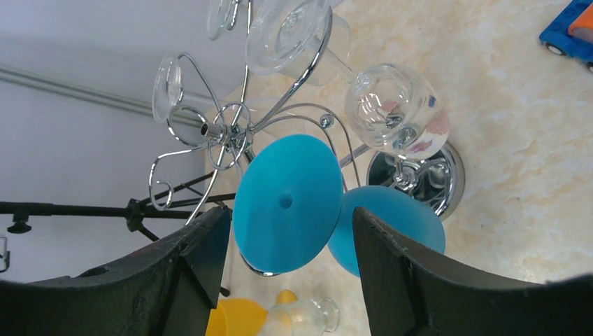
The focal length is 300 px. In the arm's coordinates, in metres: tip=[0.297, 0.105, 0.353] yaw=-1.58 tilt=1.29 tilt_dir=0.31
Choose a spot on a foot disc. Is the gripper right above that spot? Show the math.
Foot disc: pixel (287, 199)
Going straight down, the gripper lands at: (299, 213)
Error right in the picture ≈ -0.011 m
Error up in the picture ≈ 0.008 m
Picture right, in the arm's axes = (cos(yaw), sin(yaw)) = (cos(-1.58), sin(-1.58)) = (-0.009, -1.000)
Picture up, in the arm's axes = (-sin(yaw), cos(yaw)) = (1.000, -0.009)
Move = error right × picture right + error up × picture up = -0.011 × (-0.009, -1.000) + 0.008 × (1.000, -0.009) = (0.008, 0.011) m
Target = tip + move = (0.297, 0.105) + (0.008, 0.011) = (0.305, 0.116) m
Length of the move = √(0.008² + 0.011²) = 0.014 m
Lined up (within 0.02 m)? 0.014 < 0.02, so yes
